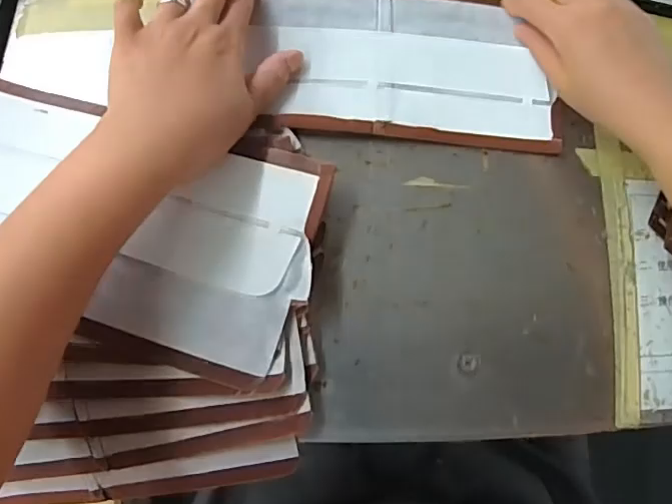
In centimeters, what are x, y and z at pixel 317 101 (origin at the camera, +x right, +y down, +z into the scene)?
(-1.0, -8.6, 34.5)

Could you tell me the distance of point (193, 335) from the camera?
0.300 meters

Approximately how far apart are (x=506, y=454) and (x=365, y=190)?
290 mm

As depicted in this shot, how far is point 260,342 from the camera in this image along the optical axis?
30.3cm

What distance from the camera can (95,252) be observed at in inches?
9.85

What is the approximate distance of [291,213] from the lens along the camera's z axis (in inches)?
12.38

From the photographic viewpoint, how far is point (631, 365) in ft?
1.097

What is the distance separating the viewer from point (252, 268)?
1.008 ft

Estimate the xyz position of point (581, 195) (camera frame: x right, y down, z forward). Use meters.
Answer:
(0.149, -0.034, 0.351)

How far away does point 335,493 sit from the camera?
1.530ft

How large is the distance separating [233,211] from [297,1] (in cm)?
14.4

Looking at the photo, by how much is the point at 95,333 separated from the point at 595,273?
28.2cm

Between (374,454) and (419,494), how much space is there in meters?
0.050

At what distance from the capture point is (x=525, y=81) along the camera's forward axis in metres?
0.361

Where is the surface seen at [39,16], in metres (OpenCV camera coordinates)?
(-0.198, -0.159, 0.359)

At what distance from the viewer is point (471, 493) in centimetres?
47.2

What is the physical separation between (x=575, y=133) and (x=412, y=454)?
0.283 metres
